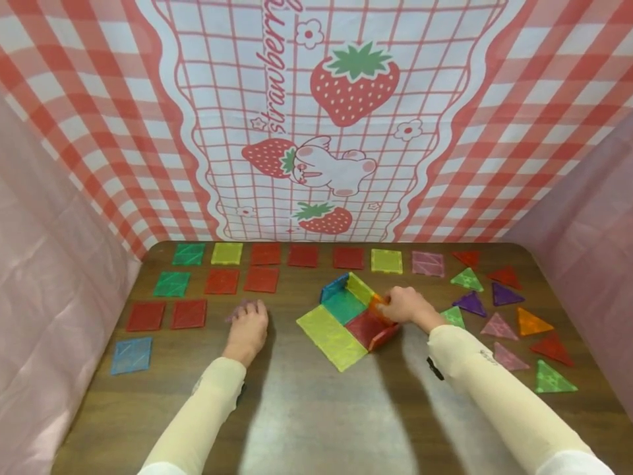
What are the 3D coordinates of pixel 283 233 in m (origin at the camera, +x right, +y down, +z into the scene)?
(-0.088, -0.012, 0.831)

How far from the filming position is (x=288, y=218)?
0.77 meters

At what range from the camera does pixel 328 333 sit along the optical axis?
69.1 cm

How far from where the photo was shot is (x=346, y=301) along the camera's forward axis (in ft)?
2.48

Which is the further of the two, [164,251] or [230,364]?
[164,251]

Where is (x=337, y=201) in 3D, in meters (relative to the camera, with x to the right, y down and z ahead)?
(0.045, -0.088, 0.705)

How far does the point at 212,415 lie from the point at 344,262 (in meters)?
0.49

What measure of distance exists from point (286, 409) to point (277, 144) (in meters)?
0.53

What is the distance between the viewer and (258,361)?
25.68 inches

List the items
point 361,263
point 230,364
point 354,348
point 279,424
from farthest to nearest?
1. point 361,263
2. point 354,348
3. point 279,424
4. point 230,364

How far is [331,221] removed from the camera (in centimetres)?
78.5

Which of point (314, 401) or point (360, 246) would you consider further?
point (360, 246)

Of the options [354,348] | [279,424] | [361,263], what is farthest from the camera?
[361,263]

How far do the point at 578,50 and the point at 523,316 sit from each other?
549 millimetres

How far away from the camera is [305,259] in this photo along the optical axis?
0.83 meters

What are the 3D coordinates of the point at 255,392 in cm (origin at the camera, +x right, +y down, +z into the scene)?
(-11.8, 33.0, 60.8)

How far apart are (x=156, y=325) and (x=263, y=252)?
316mm

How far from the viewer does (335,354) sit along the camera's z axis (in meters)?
0.66

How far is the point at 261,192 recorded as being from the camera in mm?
680

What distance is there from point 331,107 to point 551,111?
1.181 feet

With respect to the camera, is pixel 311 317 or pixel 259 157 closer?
pixel 259 157

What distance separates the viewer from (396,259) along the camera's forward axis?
0.83 meters

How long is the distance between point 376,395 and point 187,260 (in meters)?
0.56
